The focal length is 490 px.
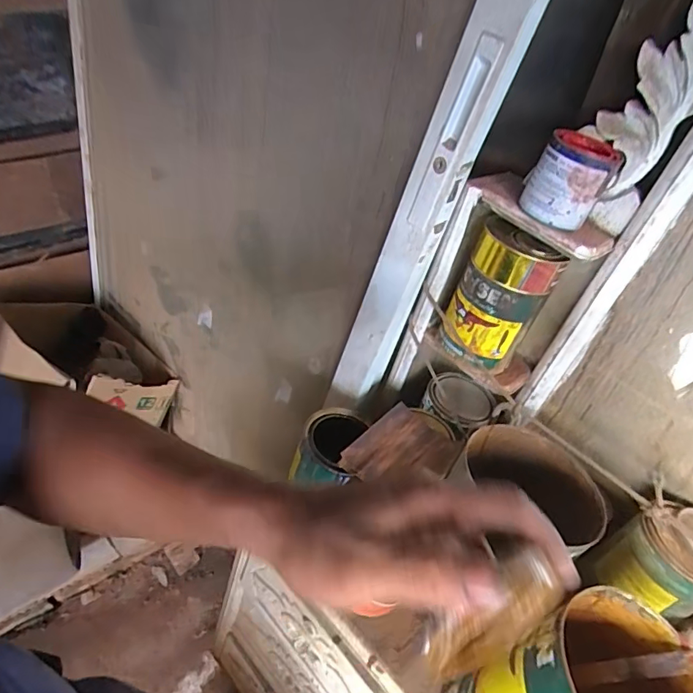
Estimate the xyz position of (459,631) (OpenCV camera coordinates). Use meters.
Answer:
(0.051, 0.128, 0.218)

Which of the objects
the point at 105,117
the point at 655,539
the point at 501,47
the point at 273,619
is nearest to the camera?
the point at 501,47

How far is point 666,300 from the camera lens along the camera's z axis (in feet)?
1.685

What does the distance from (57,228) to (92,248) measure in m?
0.083

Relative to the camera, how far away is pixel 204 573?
132.6 centimetres

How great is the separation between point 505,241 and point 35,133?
1.030 m

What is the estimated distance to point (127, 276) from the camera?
1200 millimetres

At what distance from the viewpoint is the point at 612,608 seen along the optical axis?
49.8 centimetres

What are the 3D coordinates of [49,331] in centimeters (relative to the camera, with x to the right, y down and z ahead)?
(-70.0, -3.5, 114.5)

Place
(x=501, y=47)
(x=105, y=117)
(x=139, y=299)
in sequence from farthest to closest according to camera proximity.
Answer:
(x=139, y=299), (x=105, y=117), (x=501, y=47)

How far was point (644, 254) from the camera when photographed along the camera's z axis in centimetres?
50.5

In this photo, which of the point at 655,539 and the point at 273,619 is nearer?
the point at 655,539

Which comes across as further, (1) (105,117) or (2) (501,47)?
(1) (105,117)

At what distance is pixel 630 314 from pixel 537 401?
0.171m

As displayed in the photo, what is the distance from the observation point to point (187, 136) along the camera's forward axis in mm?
899

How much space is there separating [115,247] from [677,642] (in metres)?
1.252

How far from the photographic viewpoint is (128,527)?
1.084ft

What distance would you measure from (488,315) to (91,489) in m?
0.441

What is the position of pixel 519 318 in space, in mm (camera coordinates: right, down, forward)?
(203, -33, 572)

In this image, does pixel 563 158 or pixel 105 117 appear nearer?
pixel 563 158

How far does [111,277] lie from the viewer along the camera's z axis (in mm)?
1236

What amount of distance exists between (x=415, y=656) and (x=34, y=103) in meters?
1.213

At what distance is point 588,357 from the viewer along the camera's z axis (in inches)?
23.57
